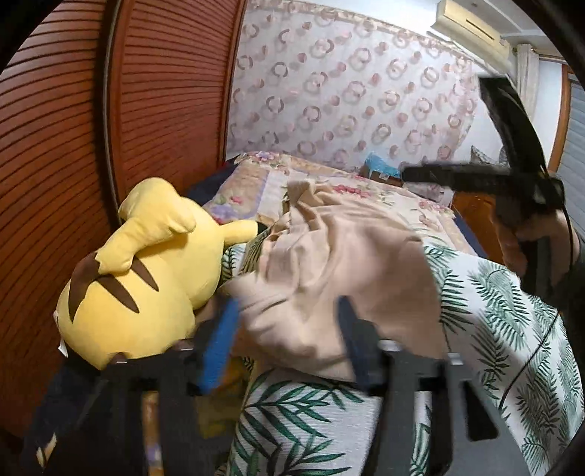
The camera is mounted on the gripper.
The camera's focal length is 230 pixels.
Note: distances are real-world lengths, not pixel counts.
The estimated distance from the point at <376, 114> to the point at <189, 366> is 78.8 in.
The vector from the point at <484, 224> to the point at <145, 347> has a length of 83.8 in.
Seen from the camera, the point at <189, 366> lies at a depth of 2.6 in.
Comparing the point at <145, 347> and the point at <351, 136>, the more distant object is the point at <351, 136>.
The extra depth of the point at <484, 224> over the point at <374, 405> is 50.3 in.
